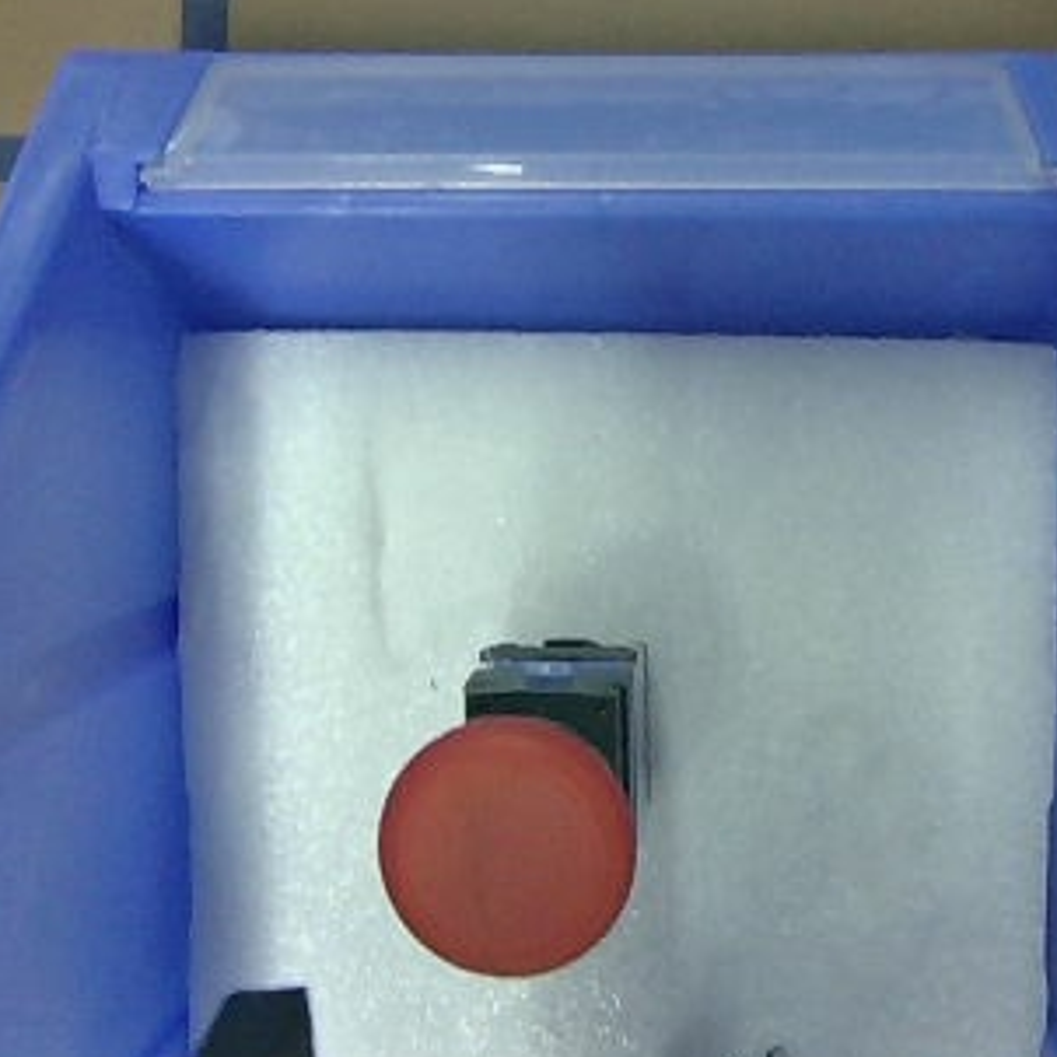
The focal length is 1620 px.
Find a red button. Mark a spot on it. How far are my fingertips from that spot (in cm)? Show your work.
Where the fingertips would meet: pixel (796, 1022), depth ≈ 16.0 cm
Red button: pixel (509, 838), depth ≈ 23.9 cm
Forward = object depth − fingertip depth = 23.9 − 16.0 = 7.9 cm
Right of the fingertips ≈ -3.6 cm
Down from the fingertips ≈ 0.1 cm
Straight-line distance = √(forward² + right² + down²) = √(7.9² + (-3.6)² + 0.1²) = 8.7 cm
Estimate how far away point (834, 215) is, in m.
0.279
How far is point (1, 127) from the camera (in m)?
0.344
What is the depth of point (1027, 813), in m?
0.314
